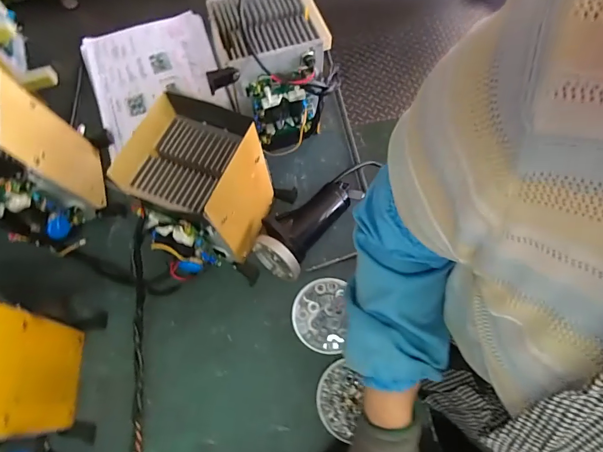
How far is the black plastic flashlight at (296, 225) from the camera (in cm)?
54.0
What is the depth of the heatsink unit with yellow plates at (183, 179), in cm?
51.0
